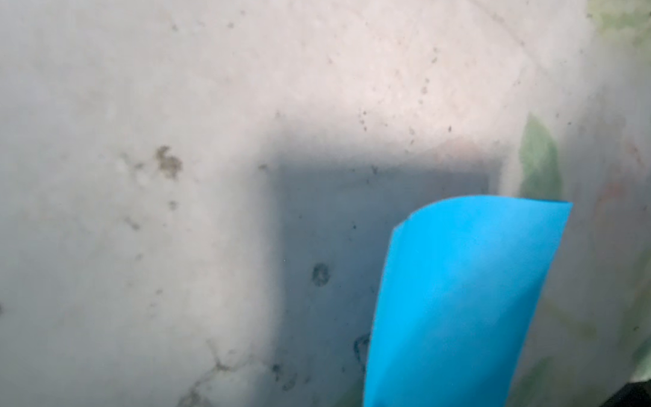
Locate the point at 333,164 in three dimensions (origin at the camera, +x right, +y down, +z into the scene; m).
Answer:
(0.002, -0.007, 0.081)

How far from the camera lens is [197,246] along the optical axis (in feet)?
0.242

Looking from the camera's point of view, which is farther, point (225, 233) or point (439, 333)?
point (439, 333)

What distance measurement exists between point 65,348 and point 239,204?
0.109ft

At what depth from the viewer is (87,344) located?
0.069 m

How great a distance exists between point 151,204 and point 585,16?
117mm

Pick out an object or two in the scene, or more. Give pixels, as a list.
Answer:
- sheet (464, 317)

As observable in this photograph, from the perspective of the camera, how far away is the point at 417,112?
0.087 m

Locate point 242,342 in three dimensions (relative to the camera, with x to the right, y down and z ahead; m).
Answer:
(-0.015, 0.025, 0.080)

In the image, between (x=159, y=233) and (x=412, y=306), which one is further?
(x=412, y=306)

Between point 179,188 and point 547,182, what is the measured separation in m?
0.096

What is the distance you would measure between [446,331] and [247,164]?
64mm

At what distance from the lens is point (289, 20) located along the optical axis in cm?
7.3

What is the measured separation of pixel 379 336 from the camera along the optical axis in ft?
0.280

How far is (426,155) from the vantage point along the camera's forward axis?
0.090 m

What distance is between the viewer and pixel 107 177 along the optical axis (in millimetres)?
67

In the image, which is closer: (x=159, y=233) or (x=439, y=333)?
(x=159, y=233)

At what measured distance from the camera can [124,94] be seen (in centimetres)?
6.6
